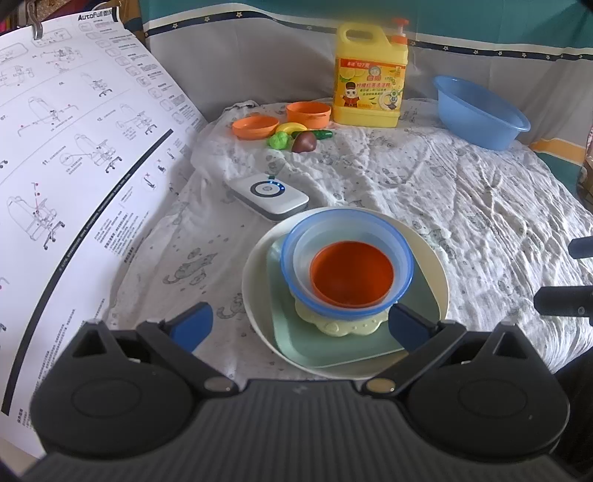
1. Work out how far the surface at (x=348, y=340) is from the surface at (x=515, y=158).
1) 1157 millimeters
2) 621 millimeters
2) 621 millimeters
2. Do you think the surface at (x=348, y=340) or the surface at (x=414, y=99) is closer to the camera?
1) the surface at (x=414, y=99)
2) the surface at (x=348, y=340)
2) the surface at (x=348, y=340)
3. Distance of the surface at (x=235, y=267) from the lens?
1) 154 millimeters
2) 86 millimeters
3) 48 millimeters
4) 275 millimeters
4) 275 millimeters
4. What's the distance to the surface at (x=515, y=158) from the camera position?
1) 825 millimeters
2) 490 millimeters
2) 490 millimeters
